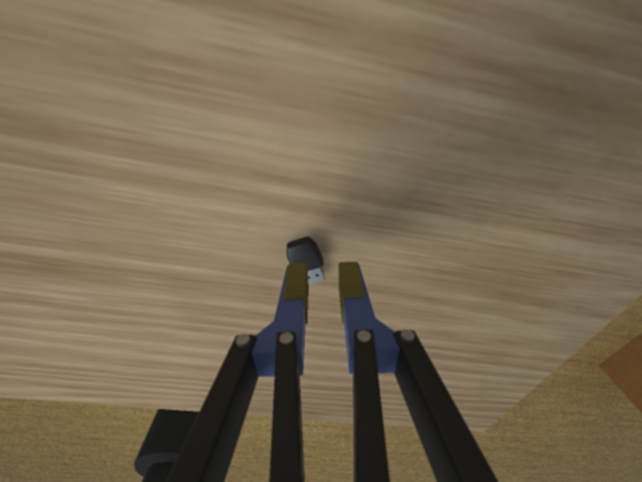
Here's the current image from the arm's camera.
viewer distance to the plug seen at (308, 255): 15.3 cm.
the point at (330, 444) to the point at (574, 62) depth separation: 224.6 cm.
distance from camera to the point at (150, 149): 12.8 cm.
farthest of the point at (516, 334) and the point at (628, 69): The point at (516, 334).
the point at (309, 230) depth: 15.4 cm.
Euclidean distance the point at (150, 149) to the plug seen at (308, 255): 9.2 cm.
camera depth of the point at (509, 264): 17.0 cm.
